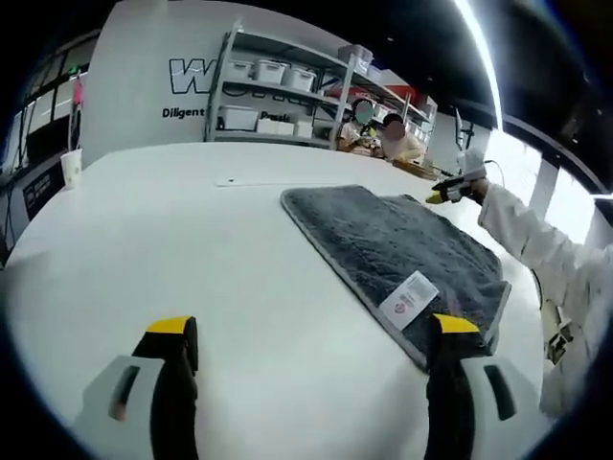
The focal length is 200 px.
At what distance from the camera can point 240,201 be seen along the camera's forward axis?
0.29 metres

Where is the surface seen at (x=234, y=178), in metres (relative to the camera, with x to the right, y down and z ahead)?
(-0.152, -0.104, 0.377)

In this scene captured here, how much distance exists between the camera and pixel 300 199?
0.30 metres

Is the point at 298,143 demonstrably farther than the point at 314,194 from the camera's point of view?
Yes

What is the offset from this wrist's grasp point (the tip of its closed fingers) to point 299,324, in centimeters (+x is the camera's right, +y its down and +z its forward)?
(-0.5, 1.6, 0.9)

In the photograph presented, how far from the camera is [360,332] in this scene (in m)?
0.14

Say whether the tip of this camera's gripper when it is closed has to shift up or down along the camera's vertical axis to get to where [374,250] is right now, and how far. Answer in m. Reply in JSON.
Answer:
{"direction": "up", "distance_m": 0.029}

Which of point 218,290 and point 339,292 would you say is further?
point 339,292

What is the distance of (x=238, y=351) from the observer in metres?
0.10

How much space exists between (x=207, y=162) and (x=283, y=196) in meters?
0.30

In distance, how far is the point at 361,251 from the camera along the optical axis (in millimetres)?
211

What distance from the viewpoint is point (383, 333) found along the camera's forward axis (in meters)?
0.14

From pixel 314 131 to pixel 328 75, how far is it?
100.7 cm

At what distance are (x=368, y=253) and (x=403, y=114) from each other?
12.847ft

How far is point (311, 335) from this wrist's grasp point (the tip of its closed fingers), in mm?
23

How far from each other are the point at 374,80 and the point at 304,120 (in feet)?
4.29

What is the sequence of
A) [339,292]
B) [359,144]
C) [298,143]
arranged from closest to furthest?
[339,292] < [359,144] < [298,143]

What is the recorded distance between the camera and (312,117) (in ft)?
8.90

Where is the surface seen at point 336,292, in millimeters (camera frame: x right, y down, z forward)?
(23, 54, 170)

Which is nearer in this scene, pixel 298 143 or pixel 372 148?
pixel 372 148

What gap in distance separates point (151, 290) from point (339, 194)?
0.31 m

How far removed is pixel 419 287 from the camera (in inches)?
6.06

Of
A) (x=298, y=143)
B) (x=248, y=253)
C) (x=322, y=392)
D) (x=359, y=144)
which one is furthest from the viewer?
(x=298, y=143)

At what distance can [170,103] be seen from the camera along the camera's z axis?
1.57 m

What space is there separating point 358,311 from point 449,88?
520.0cm

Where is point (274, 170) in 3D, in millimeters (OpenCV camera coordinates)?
(-89, -150, 483)

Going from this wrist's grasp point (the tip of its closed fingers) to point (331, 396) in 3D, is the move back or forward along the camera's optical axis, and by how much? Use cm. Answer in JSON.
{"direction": "back", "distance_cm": 3.6}
